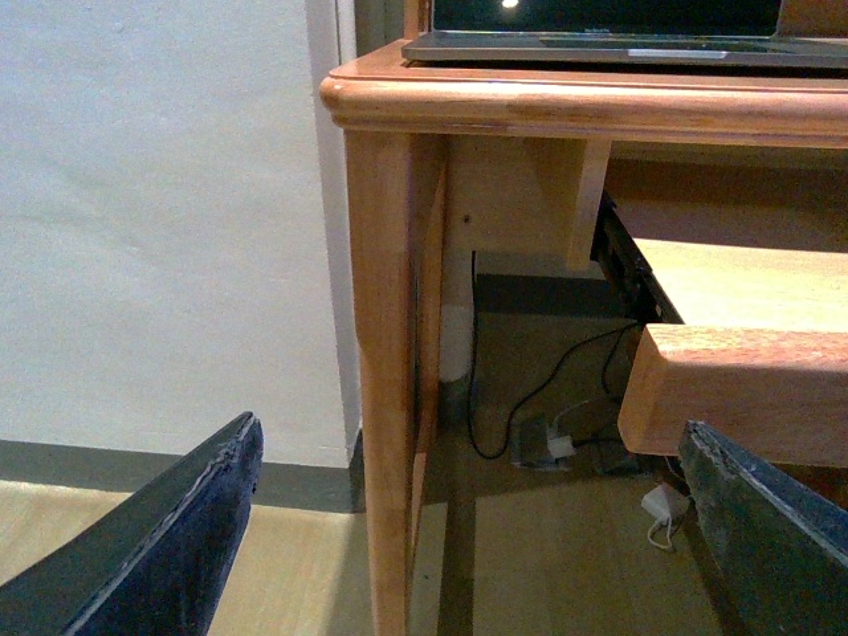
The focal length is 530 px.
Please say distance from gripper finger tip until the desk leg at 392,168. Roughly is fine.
Roughly 9 in
